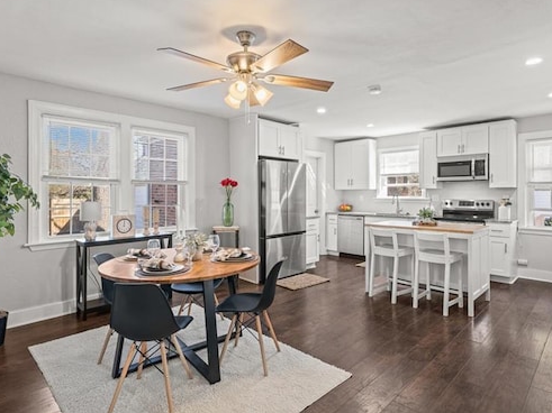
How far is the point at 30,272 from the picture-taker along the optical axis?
3.66 metres

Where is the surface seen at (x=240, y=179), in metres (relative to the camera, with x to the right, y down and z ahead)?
(-0.56, -0.44, 5.36)

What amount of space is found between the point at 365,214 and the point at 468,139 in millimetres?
2281

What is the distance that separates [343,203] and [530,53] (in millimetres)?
5184

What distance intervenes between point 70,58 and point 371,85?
305cm

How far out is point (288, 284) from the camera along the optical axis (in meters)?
5.07

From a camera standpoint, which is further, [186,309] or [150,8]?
[186,309]

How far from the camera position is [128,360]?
2.19 meters

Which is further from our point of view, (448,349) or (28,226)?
(28,226)

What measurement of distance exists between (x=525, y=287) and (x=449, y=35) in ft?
13.3

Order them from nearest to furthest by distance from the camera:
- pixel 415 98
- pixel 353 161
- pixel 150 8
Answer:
pixel 150 8 < pixel 415 98 < pixel 353 161

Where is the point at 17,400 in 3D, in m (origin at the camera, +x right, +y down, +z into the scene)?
(-1.72, 1.28, 2.31)

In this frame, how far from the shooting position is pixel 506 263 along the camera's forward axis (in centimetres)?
513

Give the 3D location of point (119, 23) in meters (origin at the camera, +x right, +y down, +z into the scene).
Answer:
(-1.12, -1.32, 2.42)

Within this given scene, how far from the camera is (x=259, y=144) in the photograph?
17.0 feet

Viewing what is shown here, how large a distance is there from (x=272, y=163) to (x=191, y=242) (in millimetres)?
2688

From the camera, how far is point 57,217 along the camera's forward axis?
3908 millimetres

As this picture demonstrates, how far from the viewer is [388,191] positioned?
727 centimetres

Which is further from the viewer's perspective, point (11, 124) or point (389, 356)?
point (11, 124)

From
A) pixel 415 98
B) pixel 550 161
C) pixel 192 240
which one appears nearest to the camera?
pixel 192 240

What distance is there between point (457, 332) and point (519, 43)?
2649 mm

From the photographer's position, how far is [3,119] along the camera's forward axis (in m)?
3.44

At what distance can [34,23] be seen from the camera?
2.42 metres
